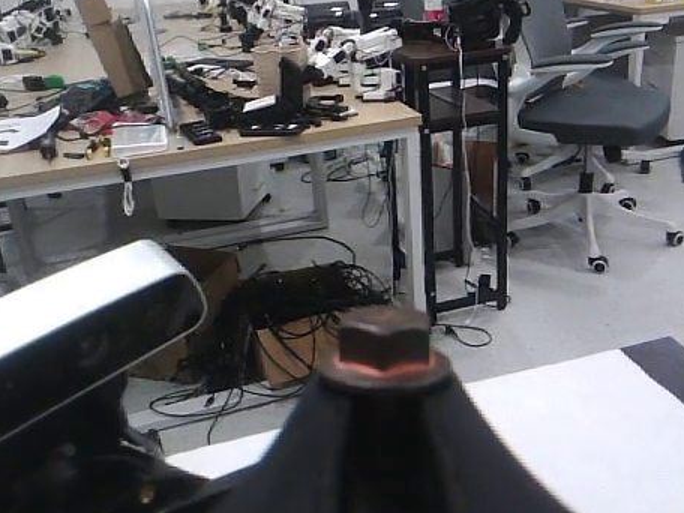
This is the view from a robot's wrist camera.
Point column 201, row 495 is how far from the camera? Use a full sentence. The estimated depth of point column 201, row 495 from the camera is 8.1 in.
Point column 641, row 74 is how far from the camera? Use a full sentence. The estimated depth of point column 641, row 74 from the camera is 134.1 in.
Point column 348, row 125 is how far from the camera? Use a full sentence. The estimated depth of point column 348, row 125 from the camera is 68.4 in.
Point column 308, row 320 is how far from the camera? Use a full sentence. The estimated depth of point column 308, row 320 from the camera is 79.0 in.
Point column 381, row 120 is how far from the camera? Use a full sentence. The estimated depth of point column 381, row 120 from the camera is 68.8 in.
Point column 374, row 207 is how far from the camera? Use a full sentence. The estimated depth of point column 374, row 207 from the camera is 122.5 in.
